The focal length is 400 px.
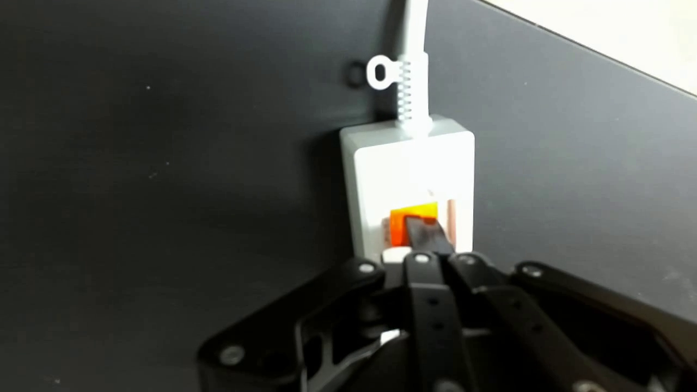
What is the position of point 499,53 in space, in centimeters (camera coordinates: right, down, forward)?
(6.9, -6.7, 18.5)

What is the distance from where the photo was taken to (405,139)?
0.518 feet

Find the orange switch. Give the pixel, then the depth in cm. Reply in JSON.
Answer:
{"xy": [399, 226], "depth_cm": 17.0}

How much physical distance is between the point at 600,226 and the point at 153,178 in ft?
0.803

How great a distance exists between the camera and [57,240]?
0.604ft

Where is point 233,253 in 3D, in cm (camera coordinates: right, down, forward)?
(-5.9, 2.8, 20.2)

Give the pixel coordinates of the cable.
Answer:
(414, 81)

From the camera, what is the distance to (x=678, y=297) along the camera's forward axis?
273mm

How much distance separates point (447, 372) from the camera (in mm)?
72

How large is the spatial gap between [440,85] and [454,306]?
0.120 m

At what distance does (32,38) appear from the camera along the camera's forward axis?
15.2cm

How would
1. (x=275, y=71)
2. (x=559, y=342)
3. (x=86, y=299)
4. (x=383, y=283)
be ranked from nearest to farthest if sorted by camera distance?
(x=559, y=342)
(x=383, y=283)
(x=275, y=71)
(x=86, y=299)

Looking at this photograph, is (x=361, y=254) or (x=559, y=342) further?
(x=361, y=254)

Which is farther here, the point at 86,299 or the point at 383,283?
the point at 86,299

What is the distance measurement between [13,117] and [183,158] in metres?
0.065

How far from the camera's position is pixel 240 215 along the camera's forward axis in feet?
0.640

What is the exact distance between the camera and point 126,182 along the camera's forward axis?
17.9 cm

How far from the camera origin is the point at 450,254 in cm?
13.4

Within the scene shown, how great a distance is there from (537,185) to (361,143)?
0.377 ft
